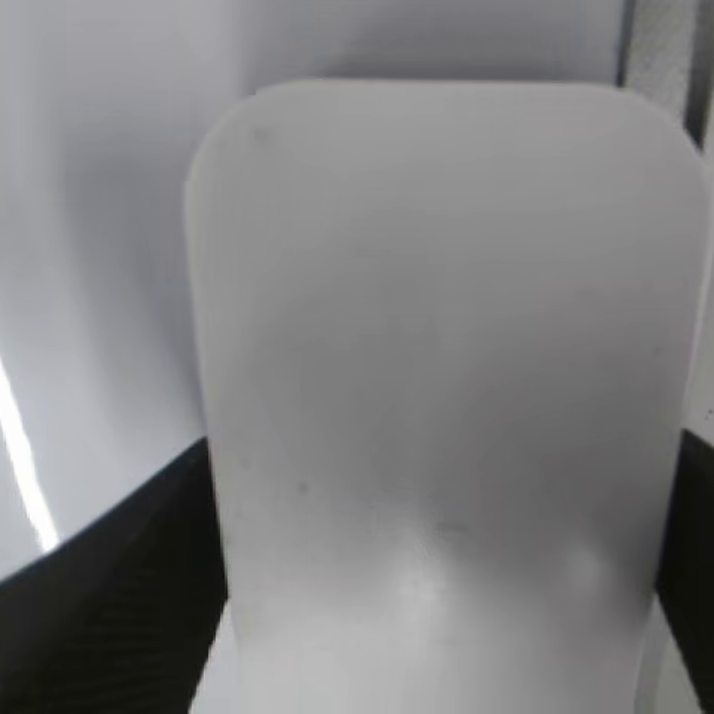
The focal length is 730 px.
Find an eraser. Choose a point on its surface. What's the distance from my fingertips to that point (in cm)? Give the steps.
Where the fingertips would meet: at (442, 483), depth ≈ 12.1 cm
Eraser: at (446, 387), depth ≈ 9.4 cm
Forward = object depth − fingertip depth = 9.4 − 12.1 = -2.7 cm
Right of the fingertips ≈ 0.1 cm
Down from the fingertips ≈ -1.8 cm
Straight-line distance = √(forward² + right² + down²) = √((-2.7)² + 0.1² + (-1.8)²) = 3.2 cm
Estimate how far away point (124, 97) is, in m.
0.111
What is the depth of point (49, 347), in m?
0.128
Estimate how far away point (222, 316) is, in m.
0.091
